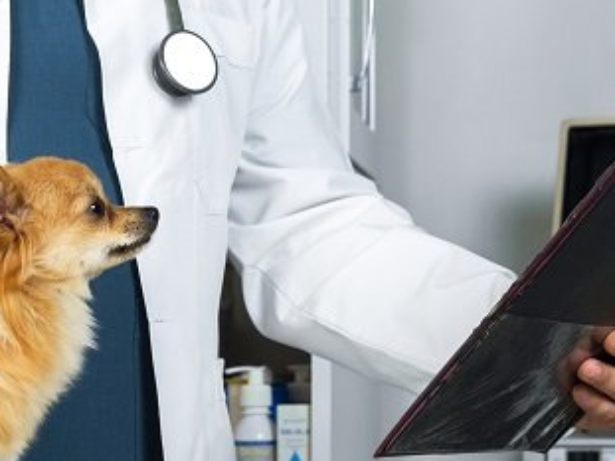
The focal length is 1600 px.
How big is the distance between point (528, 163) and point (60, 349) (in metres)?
1.77

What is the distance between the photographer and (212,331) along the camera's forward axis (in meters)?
1.33

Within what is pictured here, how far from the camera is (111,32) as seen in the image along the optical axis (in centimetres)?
120

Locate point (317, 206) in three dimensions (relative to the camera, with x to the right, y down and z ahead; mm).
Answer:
(8, -20, 1378)

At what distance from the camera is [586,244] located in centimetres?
87

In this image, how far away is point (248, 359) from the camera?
82.0 inches

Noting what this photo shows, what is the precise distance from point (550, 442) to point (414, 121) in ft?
4.94

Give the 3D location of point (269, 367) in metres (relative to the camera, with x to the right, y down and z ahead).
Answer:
(-0.05, 0.17, 2.04)

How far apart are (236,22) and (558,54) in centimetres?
133

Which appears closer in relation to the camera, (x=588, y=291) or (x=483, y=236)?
(x=588, y=291)

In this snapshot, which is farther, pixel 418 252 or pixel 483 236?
pixel 483 236

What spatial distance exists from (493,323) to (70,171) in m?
0.25

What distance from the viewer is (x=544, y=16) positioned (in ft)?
8.47

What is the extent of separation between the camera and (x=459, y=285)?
1.23 meters

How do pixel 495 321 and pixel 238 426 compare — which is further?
pixel 238 426

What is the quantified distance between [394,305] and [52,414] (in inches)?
11.2

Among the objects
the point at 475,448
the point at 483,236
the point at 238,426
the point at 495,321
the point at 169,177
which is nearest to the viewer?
the point at 495,321

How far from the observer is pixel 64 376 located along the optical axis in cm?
90

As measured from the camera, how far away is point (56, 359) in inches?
35.0

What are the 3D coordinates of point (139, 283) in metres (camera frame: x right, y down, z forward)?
(-0.13, 0.04, 1.22)

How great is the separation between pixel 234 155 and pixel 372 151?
1.09 metres

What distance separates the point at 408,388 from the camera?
4.34 feet

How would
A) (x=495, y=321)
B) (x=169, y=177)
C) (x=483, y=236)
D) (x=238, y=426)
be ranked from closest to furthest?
(x=495, y=321) < (x=169, y=177) < (x=238, y=426) < (x=483, y=236)
